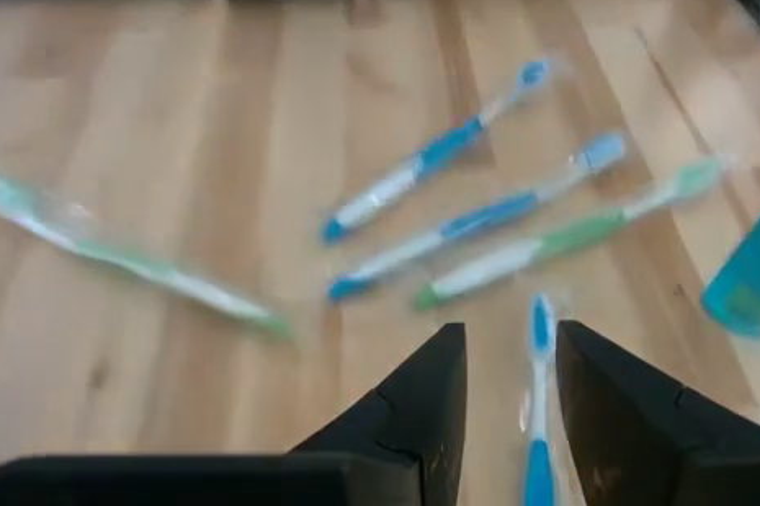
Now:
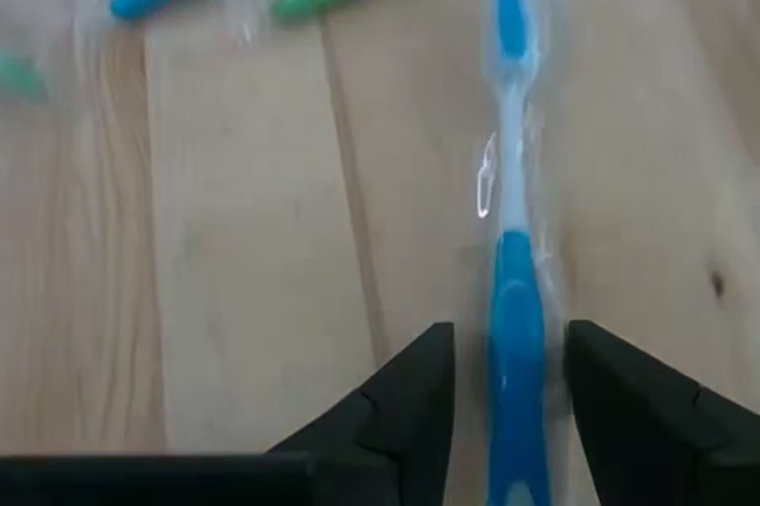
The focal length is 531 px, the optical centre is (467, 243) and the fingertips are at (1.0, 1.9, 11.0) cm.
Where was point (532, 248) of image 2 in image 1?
[548, 451]
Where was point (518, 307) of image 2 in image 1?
[541, 487]
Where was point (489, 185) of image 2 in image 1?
[527, 414]
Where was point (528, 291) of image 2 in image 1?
[546, 477]
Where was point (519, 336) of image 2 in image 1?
[541, 505]
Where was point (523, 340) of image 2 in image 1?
out of view
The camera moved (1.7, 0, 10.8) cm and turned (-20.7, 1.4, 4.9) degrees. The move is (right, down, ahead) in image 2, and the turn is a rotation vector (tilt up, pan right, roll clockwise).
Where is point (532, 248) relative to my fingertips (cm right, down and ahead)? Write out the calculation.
Match in image 1: (548, 451)
Lens distortion: small
Without the rotation = (548, 451) rotated by (20.7, -1.4, -4.9) degrees = (538, 243)
Parallax in x = 538 - 532 = 6 px, too small to triangulate
Depth by eye: about 11.8 cm
Right of the camera = (x - centre x) * depth / focal length = (532 - 467) * 11.8 / 531 = 1.4 cm
Down from the camera = (y - centre y) * depth / focal length = (248 - 243) * 11.8 / 531 = 0.1 cm
From the fingertips = (right, down, depth) - fingertips = (1.4, 0.1, 11.8) - (1.0, 1.9, 11.0) = (0.4, -1.8, 0.8) cm
Would the fingertips close on that exact spot? maybe
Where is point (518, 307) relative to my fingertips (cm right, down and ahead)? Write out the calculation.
Match in image 1: (541, 487)
Lens distortion: small
Without the rotation = (541, 487) rotated by (20.7, -1.4, -4.9) degrees = (533, 274)
Parallax in y = 274 - 307 = -33 px
Pixels from centre = 274 - 243 = 31 px
Depth = (focal length * move down - pixels from centre * move ahead) / parallax = (531 * 0 - 31 * 10.8) / (-33) = (0 - 334.8) / (-33) = -334.8 / (-33) = 10.1 cm
Right of the camera = (x - centre x) * depth / focal length = (518 - 467) * 10.1 / 531 = 1.0 cm
Down from the camera = (y - centre y) * depth / focal length = (307 - 243) * 10.1 / 531 = 1.2 cm
From the fingertips = (right, down, depth) - fingertips = (1.0, 1.2, 10.1) - (1.0, 1.9, 11.0) = (0.0, -0.7, -0.9) cm
Would the fingertips close on that exact spot? yes
